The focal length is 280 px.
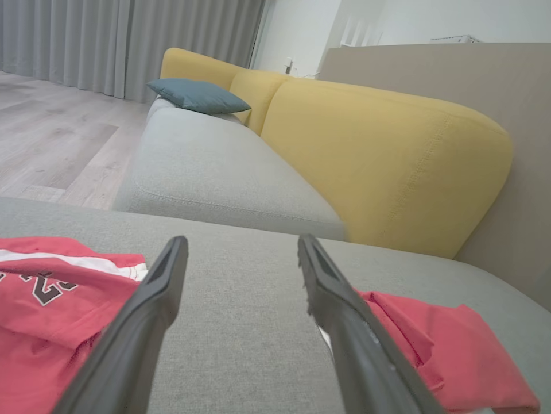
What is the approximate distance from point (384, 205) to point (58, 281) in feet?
2.23

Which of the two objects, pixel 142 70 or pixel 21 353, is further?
pixel 142 70

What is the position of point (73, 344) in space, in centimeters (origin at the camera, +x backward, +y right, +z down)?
(-16.6, -13.4, 9.2)

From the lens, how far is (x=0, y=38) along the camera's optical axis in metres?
2.52

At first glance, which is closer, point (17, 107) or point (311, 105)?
point (311, 105)

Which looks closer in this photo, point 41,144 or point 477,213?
point 477,213

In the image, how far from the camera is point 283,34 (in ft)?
8.17

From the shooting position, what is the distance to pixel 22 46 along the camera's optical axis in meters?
2.61

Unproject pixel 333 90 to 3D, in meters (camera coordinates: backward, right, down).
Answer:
(-1.080, 0.211, -0.427)

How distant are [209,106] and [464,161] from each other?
128.8cm

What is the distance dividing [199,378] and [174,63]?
281.9cm

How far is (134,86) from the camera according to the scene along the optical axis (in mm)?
3150

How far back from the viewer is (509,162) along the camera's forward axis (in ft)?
2.38

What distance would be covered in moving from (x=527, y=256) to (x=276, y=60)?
94.21 inches

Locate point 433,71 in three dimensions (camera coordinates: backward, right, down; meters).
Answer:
(-1.052, 0.547, -0.474)

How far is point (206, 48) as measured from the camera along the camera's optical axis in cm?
323.2

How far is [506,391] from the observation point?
24.9 cm

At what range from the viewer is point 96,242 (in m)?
0.30

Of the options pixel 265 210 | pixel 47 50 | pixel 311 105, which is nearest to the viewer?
pixel 265 210

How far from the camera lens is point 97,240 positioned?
304 millimetres

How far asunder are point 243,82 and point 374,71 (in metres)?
1.16

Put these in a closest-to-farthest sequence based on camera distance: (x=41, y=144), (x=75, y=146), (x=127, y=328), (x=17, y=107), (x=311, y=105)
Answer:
(x=127, y=328)
(x=311, y=105)
(x=41, y=144)
(x=75, y=146)
(x=17, y=107)

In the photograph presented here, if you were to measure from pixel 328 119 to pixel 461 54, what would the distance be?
1.491 ft
